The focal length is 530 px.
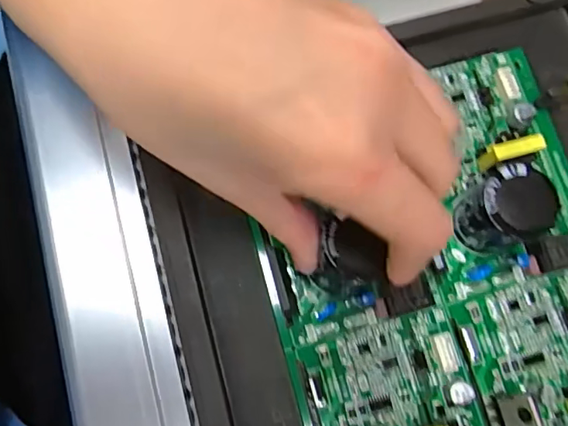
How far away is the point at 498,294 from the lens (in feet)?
0.777

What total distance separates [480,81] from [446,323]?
12.0 cm

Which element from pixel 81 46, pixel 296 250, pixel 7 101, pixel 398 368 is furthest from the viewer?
pixel 7 101

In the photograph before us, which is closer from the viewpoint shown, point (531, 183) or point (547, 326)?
point (531, 183)

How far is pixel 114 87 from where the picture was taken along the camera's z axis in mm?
151

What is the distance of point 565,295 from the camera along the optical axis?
23.7 centimetres

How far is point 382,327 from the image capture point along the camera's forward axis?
0.233 meters

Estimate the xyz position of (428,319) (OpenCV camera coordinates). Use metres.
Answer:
(0.065, 0.048, 0.236)

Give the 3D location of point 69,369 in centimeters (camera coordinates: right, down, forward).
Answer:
(-9.3, 6.8, 22.8)

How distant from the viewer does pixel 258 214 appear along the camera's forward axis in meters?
0.187

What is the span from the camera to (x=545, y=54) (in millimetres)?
268

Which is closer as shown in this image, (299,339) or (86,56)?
(86,56)

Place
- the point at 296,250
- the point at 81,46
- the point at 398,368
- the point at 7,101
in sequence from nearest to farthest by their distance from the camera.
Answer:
the point at 81,46
the point at 296,250
the point at 398,368
the point at 7,101

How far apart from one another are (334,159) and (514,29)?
0.621 feet

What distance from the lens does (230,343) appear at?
0.232 m

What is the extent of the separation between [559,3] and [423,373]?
193 millimetres

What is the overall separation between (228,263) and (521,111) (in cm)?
15.4

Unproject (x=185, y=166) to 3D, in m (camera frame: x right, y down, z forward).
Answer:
(-0.031, -0.015, 0.167)

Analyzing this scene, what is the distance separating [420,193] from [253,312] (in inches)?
4.46

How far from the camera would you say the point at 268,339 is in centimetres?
23.4

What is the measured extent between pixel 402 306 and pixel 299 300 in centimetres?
4.6

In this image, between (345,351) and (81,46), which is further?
(345,351)

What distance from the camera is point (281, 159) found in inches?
5.27
